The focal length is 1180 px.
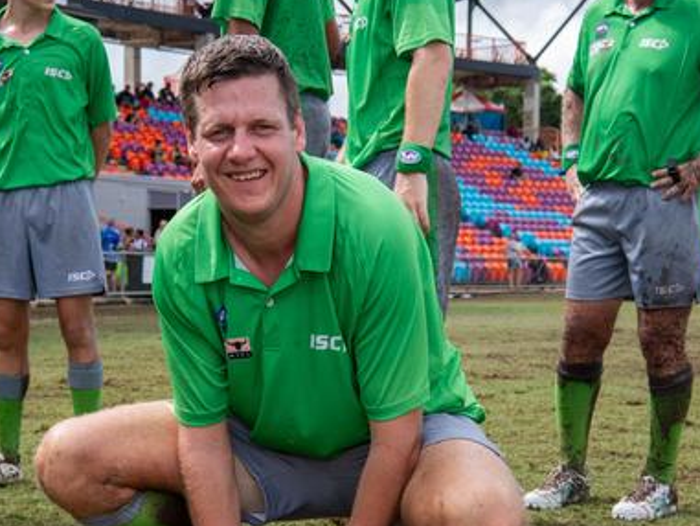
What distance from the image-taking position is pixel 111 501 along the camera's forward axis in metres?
2.99

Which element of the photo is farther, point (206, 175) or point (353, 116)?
point (353, 116)

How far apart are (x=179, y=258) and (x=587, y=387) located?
2.59m

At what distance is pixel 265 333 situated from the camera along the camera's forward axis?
2790mm

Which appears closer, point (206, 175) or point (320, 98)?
point (206, 175)

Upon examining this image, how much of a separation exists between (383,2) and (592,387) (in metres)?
1.86

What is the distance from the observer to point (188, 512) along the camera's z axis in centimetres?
311

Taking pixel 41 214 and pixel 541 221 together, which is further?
pixel 541 221

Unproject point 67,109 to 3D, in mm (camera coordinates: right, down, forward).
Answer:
(-1247, -676, 5190)

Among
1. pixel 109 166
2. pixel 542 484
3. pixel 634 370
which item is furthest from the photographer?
pixel 109 166

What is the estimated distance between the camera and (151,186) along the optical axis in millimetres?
28428

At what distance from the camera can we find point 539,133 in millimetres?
50359

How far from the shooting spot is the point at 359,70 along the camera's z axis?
4.31 m

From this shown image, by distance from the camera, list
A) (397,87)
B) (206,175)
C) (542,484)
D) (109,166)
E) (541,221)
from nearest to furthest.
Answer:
(206,175) → (397,87) → (542,484) → (109,166) → (541,221)

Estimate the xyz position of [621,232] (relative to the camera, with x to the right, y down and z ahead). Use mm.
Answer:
(1103, -123, 4835)

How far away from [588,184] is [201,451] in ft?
8.64

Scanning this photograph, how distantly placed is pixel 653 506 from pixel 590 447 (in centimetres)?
163

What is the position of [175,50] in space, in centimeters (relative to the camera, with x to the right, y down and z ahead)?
(-570, -693, 3860)

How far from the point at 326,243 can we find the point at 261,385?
0.43m

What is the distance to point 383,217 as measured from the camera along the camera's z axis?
2.76 meters

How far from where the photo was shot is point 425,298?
9.64ft

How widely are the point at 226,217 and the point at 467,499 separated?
2.82 feet

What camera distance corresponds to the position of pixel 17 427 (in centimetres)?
526
